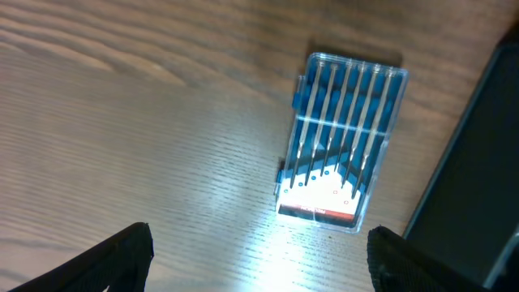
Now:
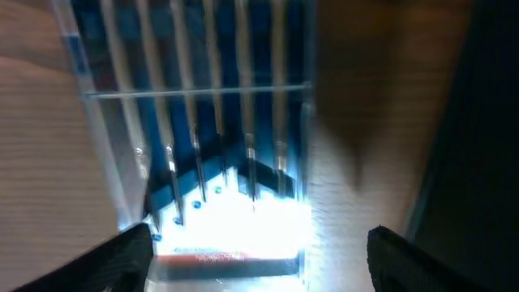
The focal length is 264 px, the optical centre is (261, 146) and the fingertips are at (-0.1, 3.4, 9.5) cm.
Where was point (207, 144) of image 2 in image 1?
[333, 149]
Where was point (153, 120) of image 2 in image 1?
[313, 132]
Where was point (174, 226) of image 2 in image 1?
[298, 187]
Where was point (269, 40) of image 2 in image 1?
[375, 113]
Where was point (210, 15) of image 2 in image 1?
[355, 99]
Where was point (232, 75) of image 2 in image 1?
[354, 122]
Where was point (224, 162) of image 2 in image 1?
[338, 159]
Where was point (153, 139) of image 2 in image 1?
[309, 140]
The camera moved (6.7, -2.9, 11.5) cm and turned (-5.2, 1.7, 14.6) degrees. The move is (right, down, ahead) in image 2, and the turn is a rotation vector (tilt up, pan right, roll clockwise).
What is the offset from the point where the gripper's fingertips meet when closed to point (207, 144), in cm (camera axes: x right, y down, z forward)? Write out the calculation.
Same point in image 1: (333, 149)
Lens distortion: small
Corrected for the turn = (333, 149) rotated by (5.2, -1.7, -14.6) degrees = (321, 108)
Disparity in x = 321 - 207 = 114 px
Pixels from centre = 321 - 261 = 60 px
Depth = (focal length * move right - pixels from centre * move ahead) / disparity = (264 * 6.7 - 60 * 11.5) / 114 = (1768.8 - 690) / 114 = 1078.8 / 114 = 9.5 cm
Right of the camera = (x - centre x) * depth / focal length = (207 - 261) * 9.5 / 264 = -1.9 cm
Down from the camera = (y - centre y) * depth / focal length = (144 - 146) * 9.5 / 264 = -0.1 cm
Offset = (right, down, depth) - fingertips = (-1.9, -0.1, 9.5) - (-0.1, 3.4, 9.5) = (-1.8, -3.5, 0.0) cm
Between the fingers? no
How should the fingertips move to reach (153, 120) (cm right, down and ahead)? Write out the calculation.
Same point in image 1: (313, 132)
Lens distortion: small
Corrected for the turn = (313, 132) rotated by (5.2, -1.7, -14.6) degrees = (297, 96)
Disparity in x = 297 - 153 = 144 px
Pixels from centre = 297 - 261 = 36 px
Depth = (focal length * move right - pixels from centre * move ahead) / disparity = (264 * 6.7 - 36 * 11.5) / 144 = (1768.8 - 414) / 144 = 1354.8 / 144 = 9.4 cm
Right of the camera = (x - centre x) * depth / focal length = (153 - 261) * 9.4 / 264 = -3.8 cm
Down from the camera = (y - centre y) * depth / focal length = (120 - 146) * 9.4 / 264 = -0.9 cm
Offset = (right, down, depth) - fingertips = (-3.8, -0.9, 9.4) - (-0.1, 3.4, 9.5) = (-3.7, -4.3, -0.1) cm
Between the fingers? no
